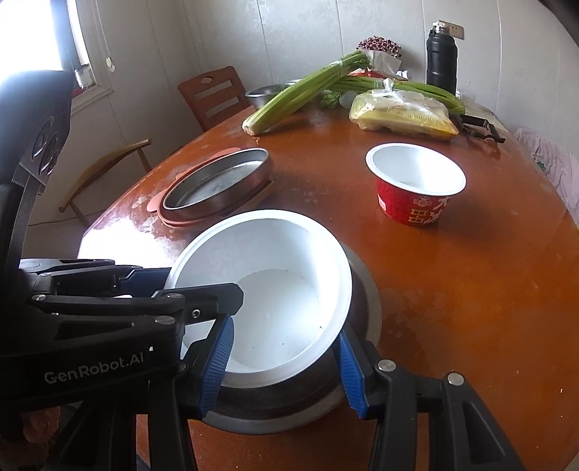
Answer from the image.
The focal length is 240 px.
Q1. Give me the depth of the steel bowl at pixel (364, 296). Use millimetres.
A1. 133

Q2. Answer this for the image: the spot at pixel (404, 182) closer to the camera than the spot at pixel (282, 274)? (Y/N)
A2. N

Q3. I'd like the distance from the camera to the spot at pixel (411, 263). Use millimetres.
A3. 197

Q4. What's the camera's distance to the spot at pixel (310, 54)? Use millimetres.
A4. 964

Q5. What's the camera depth reading for the spot at pixel (174, 353)? Use millimetres.
A5. 66

